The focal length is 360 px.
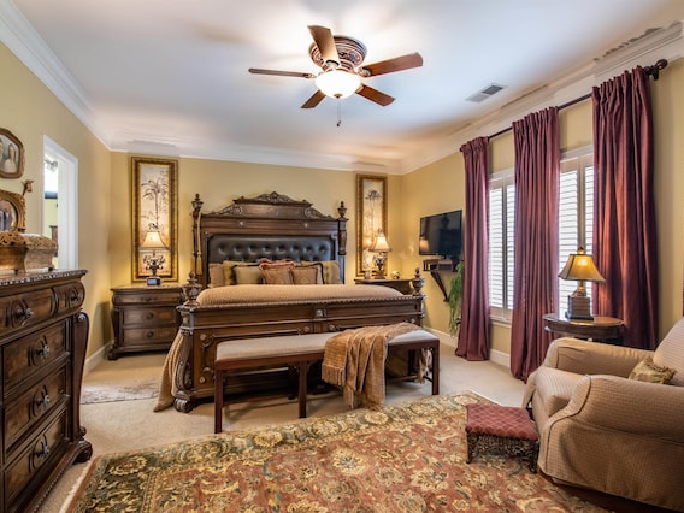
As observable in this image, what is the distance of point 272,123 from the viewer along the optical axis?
4682 millimetres

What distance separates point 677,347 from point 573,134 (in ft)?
7.07

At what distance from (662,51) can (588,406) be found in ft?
8.98

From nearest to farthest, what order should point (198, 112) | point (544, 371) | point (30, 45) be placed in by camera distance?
point (544, 371), point (30, 45), point (198, 112)

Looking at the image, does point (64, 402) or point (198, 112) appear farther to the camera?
point (198, 112)

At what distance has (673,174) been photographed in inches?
102

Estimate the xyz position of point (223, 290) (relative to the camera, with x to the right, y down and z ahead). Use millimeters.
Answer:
(-1024, 298, 3164)

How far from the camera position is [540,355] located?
138 inches

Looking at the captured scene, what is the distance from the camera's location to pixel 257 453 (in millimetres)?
2333

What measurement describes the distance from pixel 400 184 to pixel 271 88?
3415 mm

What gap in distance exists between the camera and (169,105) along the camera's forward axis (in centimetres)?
419

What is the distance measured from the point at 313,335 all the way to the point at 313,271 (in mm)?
2118

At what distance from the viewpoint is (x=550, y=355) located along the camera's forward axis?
2550mm

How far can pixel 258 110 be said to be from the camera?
4.25 m

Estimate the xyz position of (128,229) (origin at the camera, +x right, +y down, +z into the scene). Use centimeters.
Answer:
(-301, -38, 520)

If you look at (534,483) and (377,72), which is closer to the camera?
(534,483)

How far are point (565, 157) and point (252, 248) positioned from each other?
4.28 meters

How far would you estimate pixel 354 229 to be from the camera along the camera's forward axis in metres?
6.31

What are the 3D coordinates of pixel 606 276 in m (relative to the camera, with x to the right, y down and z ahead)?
(2.18, 0.16, 2.89)

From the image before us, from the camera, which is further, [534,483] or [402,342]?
[402,342]

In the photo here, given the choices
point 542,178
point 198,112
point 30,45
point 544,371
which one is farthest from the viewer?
point 198,112

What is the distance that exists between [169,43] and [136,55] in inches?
16.4

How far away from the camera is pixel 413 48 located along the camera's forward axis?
295cm
